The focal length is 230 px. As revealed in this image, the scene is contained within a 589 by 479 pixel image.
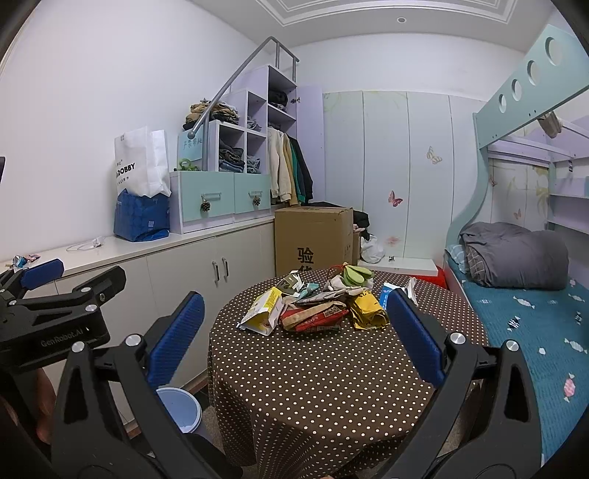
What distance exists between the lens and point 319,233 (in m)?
1.34

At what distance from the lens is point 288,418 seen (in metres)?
0.19

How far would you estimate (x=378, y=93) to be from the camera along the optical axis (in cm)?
167.3

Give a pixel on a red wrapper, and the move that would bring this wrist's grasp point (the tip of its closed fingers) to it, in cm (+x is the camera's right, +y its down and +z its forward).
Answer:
(316, 316), offset (3.3, 10.9, 22.3)

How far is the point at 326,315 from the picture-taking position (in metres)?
0.35

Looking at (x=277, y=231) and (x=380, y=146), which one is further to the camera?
(x=380, y=146)

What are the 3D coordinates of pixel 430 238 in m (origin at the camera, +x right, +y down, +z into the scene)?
(1.140, 0.094, 1.675)

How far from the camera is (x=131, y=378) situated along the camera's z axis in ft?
0.15

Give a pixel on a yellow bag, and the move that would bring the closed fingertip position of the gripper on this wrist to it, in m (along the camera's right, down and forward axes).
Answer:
(368, 308), offset (0.132, 0.111, 0.254)

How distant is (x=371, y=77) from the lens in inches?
65.86

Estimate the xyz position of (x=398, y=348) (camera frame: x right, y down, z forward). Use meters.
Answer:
(0.171, 0.200, 0.310)

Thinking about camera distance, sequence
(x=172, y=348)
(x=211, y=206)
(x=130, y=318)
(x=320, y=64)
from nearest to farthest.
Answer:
(x=172, y=348) < (x=130, y=318) < (x=211, y=206) < (x=320, y=64)

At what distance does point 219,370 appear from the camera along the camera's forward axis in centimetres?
27.4

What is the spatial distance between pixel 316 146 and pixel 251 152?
0.65 metres

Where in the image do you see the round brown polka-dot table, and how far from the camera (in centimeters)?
(324, 379), 26.3 centimeters

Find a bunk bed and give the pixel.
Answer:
(522, 294)

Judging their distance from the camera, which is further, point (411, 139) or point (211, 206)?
point (411, 139)

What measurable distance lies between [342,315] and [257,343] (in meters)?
0.15

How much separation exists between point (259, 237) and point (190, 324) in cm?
128.1

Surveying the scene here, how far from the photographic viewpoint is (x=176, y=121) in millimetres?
1209

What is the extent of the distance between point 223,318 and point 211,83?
5.593 feet
